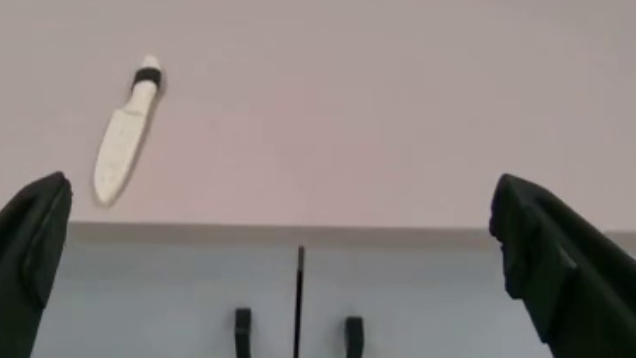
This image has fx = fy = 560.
What depth does the camera see point (x=186, y=164) at? Roughly is fine. -> Around 356 mm.
closer to camera: point (x=220, y=350) or point (x=299, y=239)? -> The nearer one is point (x=299, y=239).
Checking: how far is point (x=299, y=239) from the knife at (x=130, y=137)? Roughly is fine. -> 136 mm
Estimate the true distance between point (x=205, y=176) and point (x=33, y=137). Roughly is fine. -> They're about 130 mm apart.
closest to cam between point (x=357, y=48) and point (x=33, y=137)? -> Point (x=33, y=137) is the nearer one.
I'd like the distance from the camera to the knife at (x=130, y=137). Roughly is fine. -> Around 365 mm.
How far away from the viewer does point (x=205, y=176) sit? Roughly is fine. -> 349 mm or so.
